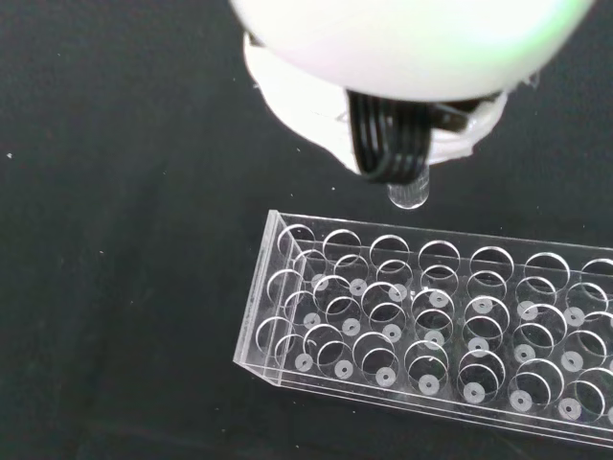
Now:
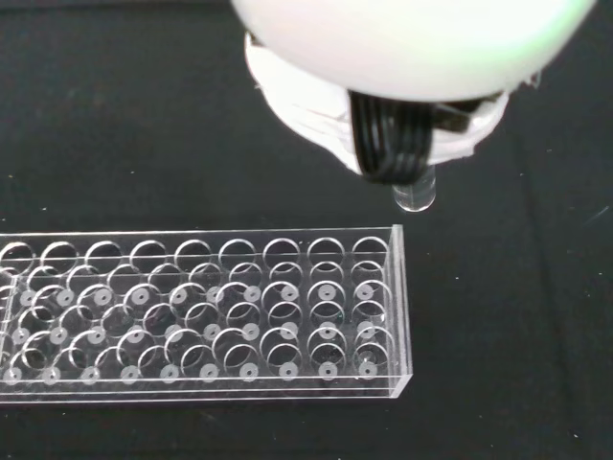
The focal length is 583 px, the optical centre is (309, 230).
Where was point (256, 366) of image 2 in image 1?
[577, 404]
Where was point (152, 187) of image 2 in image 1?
[452, 178]
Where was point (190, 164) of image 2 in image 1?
[495, 155]
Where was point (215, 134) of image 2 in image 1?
[527, 124]
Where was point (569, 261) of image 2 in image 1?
out of view
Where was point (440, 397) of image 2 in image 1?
out of view
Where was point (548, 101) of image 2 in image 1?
out of view
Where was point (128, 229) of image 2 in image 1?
[425, 222]
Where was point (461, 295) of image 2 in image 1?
out of view
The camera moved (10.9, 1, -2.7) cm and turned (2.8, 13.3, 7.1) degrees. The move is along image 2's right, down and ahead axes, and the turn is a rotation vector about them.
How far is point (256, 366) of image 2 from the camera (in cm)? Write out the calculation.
Same point in image 1: (577, 404)
Lens distortion: small
Corrected for the turn = (577, 404) rotated by (-2.8, -13.3, -7.1) degrees = (449, 396)
Disparity in x = 449 − 256 = 193 px
Pixels from centre = 449 − 309 = 140 px
Depth = (focal length × move right − pixels from centre × move ahead) ÷ disparity = (583 × 10.9 − 140 × (-2.7)) ÷ 193 = (6354.7 − (-378)) ÷ 193 = 6732.7 ÷ 193 = 34.9 cm
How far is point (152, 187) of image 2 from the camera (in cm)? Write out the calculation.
Same point in image 1: (452, 178)
Lens distortion: small
Corrected for the turn = (452, 178) rotated by (-2.8, -13.3, -7.1) degrees = (308, 199)
Disparity in x = 308 − 152 = 156 px
Pixels from centre = 308 − 309 = -1 px
Depth = (focal length × move right − pixels from centre × move ahead) ÷ disparity = (583 × 10.9 − (-1) × (-2.7)) ÷ 156 = (6354.7 − 2.7) ÷ 156 = 6352 ÷ 156 = 40.7 cm
